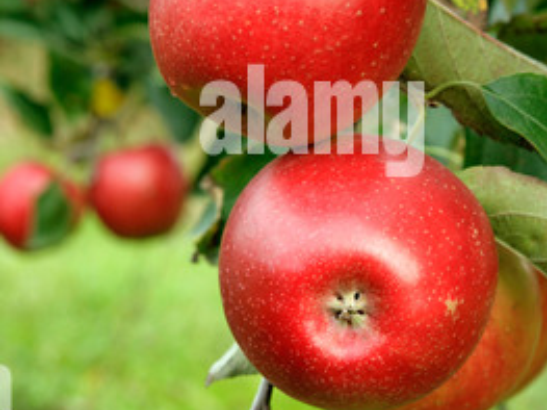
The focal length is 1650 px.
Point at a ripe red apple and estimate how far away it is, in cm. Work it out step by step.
Location: (356, 275)
Opposite edges: (221, 273), (496, 277)
Size in pixels = √((496 − 221)² + (277 − 273)²) = 275 px
Physical size ≈ 7.1 cm
Distance = focal length × physical size / size in pixels = 1650 × 7.1 / 275 = 42.6 cm
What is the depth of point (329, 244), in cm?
42.4
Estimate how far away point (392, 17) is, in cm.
42.4
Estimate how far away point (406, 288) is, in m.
0.42
